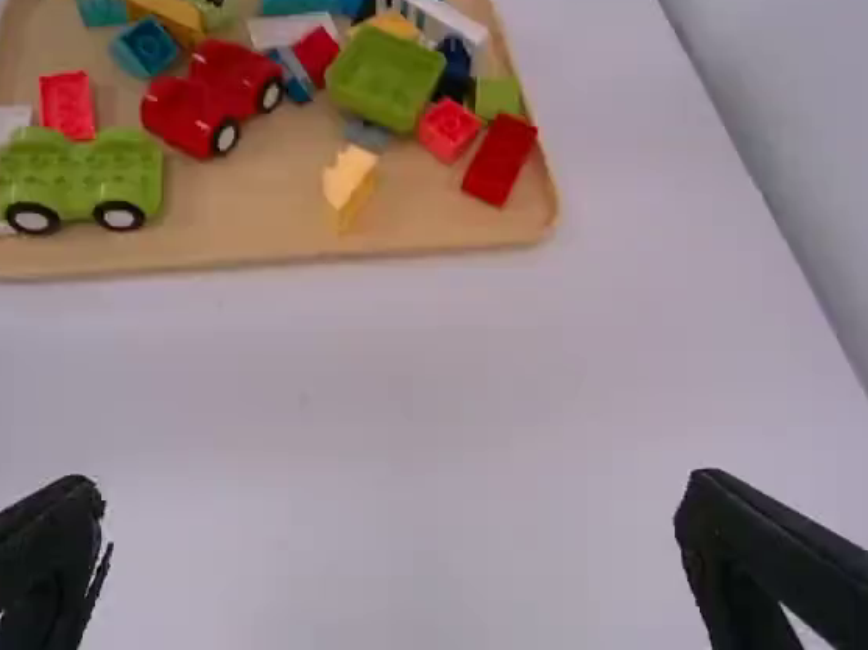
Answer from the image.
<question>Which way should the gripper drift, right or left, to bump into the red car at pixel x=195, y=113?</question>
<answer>left</answer>
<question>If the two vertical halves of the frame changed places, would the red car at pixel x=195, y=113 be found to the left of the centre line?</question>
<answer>no</answer>
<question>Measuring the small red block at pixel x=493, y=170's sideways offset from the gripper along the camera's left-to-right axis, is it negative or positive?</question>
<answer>positive</answer>
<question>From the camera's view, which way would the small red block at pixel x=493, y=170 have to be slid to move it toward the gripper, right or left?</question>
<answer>left</answer>
